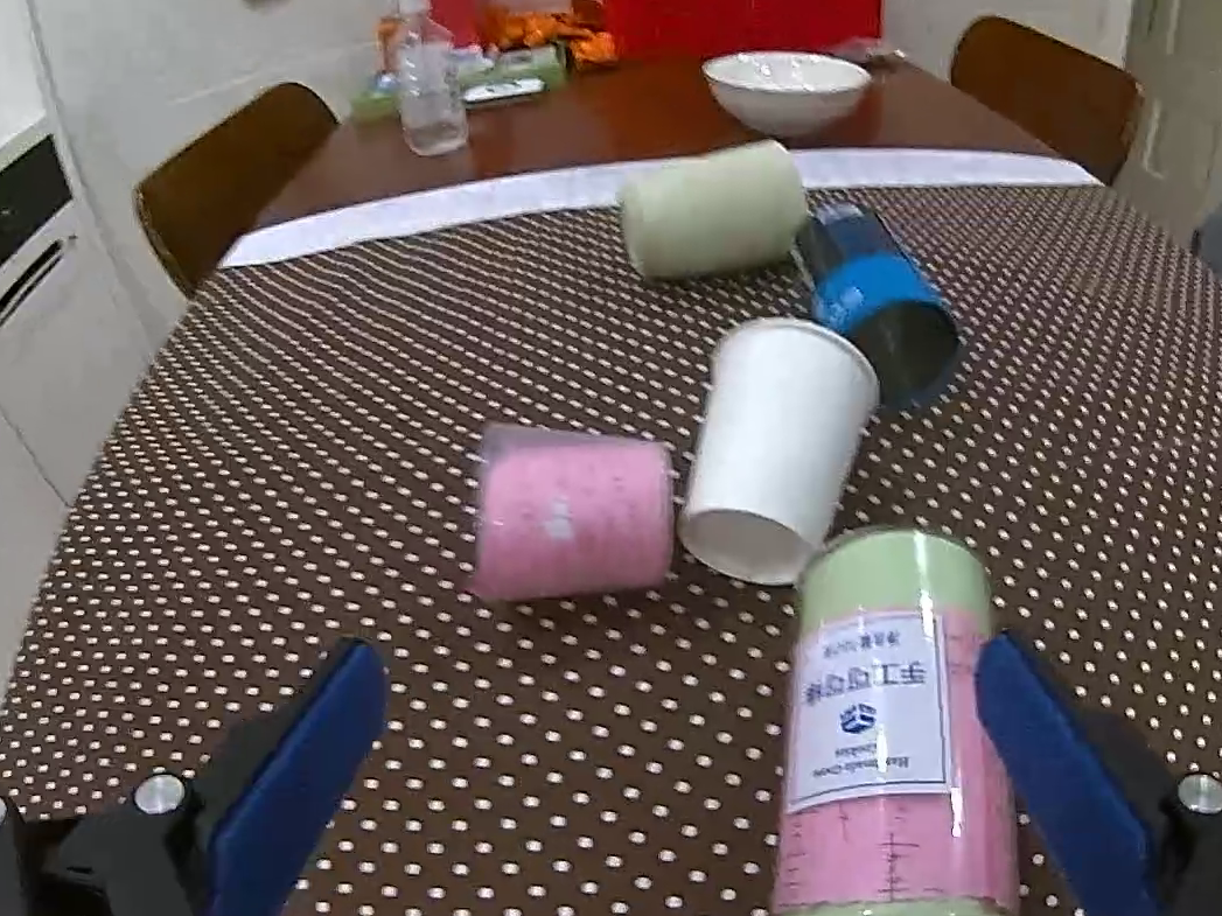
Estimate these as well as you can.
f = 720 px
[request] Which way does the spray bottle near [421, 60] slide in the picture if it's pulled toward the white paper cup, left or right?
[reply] Right
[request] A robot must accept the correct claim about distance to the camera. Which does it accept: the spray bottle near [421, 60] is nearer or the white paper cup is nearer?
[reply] The white paper cup is nearer
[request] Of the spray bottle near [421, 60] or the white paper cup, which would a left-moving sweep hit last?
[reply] The spray bottle
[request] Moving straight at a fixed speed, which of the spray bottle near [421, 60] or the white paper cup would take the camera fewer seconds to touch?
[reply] The white paper cup
